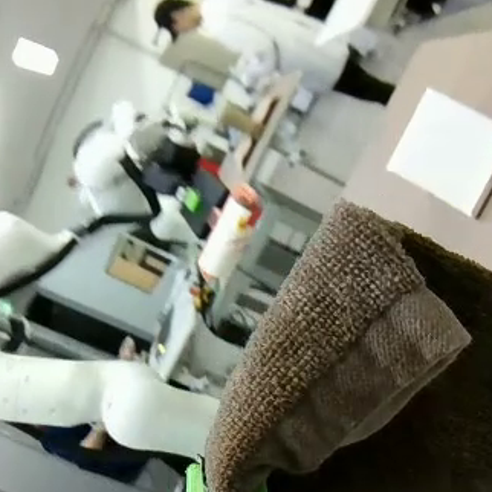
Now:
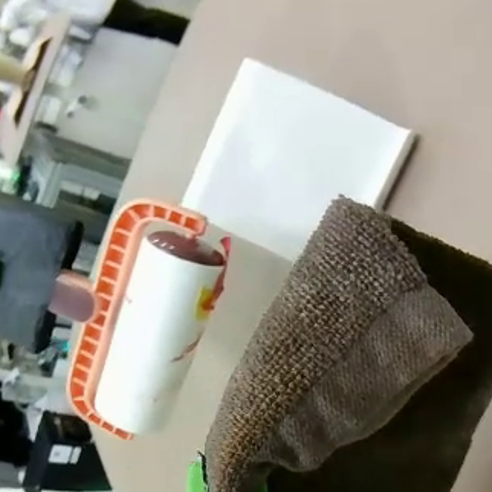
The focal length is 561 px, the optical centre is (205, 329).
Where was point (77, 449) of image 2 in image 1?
hidden
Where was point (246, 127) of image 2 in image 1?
[425, 127]
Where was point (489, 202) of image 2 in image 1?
out of view
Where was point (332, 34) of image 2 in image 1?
[483, 86]
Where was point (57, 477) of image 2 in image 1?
hidden
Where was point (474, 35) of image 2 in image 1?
out of view
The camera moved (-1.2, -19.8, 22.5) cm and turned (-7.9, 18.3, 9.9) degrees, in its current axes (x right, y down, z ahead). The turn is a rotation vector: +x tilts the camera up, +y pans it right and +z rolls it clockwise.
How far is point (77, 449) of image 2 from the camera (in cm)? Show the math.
Same point in image 1: hidden, so can't triangulate
Estimated depth: about 201.9 cm
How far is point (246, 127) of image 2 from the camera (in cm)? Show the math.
Same point in image 1: (425, 127)
Lens distortion: too large to triangulate
Estimated depth: about 33.9 cm
